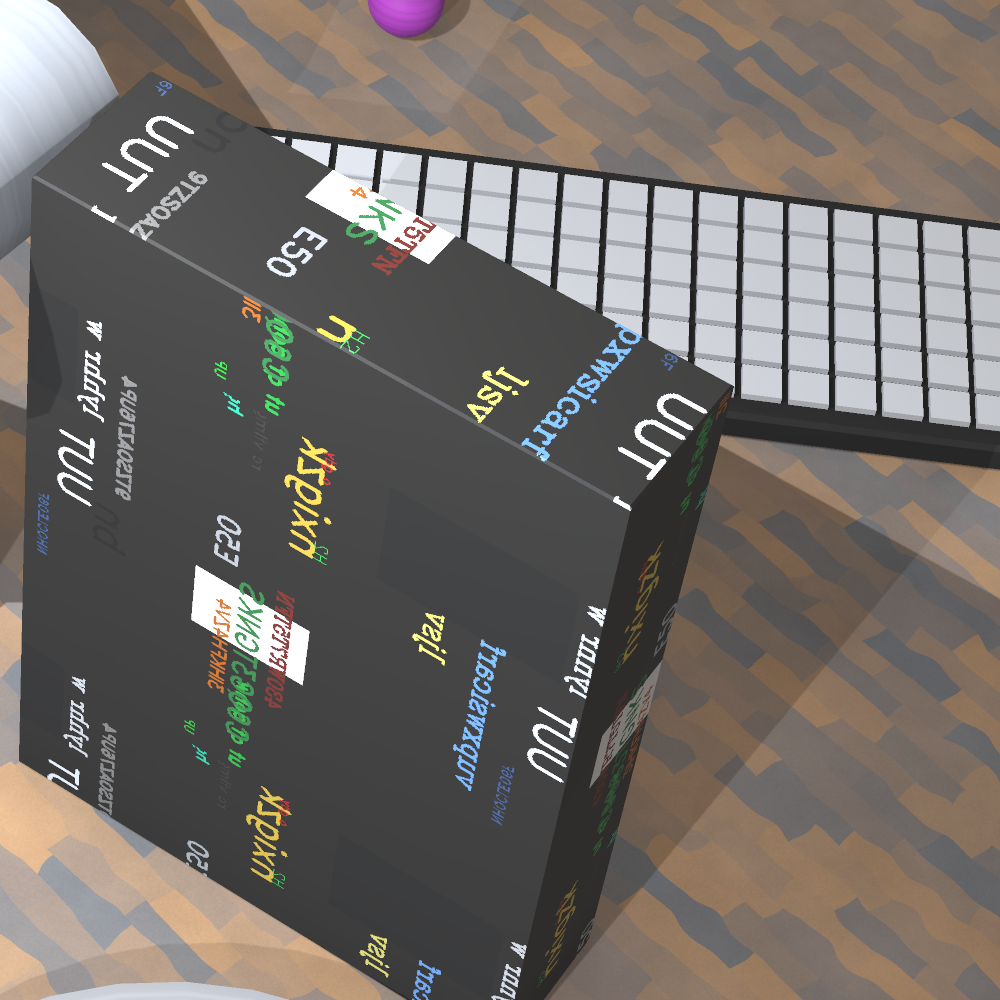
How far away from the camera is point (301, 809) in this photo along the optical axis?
43.54 inches

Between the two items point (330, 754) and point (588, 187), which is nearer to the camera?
point (330, 754)

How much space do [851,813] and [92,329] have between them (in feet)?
1.22

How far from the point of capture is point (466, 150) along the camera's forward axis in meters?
1.42

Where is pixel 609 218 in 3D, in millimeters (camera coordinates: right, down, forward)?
(45, -116, 1380)

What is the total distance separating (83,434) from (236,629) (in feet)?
0.26

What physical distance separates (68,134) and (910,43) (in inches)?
23.72

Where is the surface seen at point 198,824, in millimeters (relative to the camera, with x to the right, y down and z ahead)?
(-103, 111, 1149)

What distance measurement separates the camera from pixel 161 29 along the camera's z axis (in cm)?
144.5

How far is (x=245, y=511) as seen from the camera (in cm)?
101.6

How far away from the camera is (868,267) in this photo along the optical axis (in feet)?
4.53

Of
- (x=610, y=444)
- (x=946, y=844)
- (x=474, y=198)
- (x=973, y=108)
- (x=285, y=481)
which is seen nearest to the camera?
(x=610, y=444)

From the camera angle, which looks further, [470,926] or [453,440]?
[470,926]

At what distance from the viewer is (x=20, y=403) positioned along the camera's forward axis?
1.30 m

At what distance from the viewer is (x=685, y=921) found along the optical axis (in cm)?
118.2

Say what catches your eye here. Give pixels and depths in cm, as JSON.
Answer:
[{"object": "box", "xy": [342, 548], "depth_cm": 100.0}]

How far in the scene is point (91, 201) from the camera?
3.166ft

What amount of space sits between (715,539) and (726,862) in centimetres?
15.0
